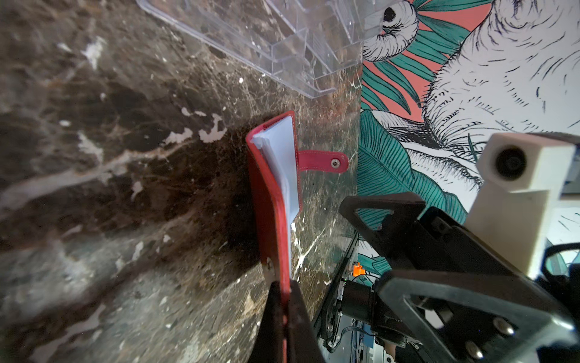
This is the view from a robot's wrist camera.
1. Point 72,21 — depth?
Approximately 6.5 centimeters.
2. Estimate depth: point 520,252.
I'd say 13.7 centimeters.
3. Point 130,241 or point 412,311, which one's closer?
Closer: point 130,241
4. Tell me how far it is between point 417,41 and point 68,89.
About 75.9 centimeters, straight-line.
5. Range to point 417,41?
It's 57.9 centimeters away.
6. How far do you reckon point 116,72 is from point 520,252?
That's roughly 24.6 centimeters.
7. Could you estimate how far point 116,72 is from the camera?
The depth is 7.6 centimeters.
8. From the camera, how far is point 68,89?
About 6.5 centimeters from the camera.
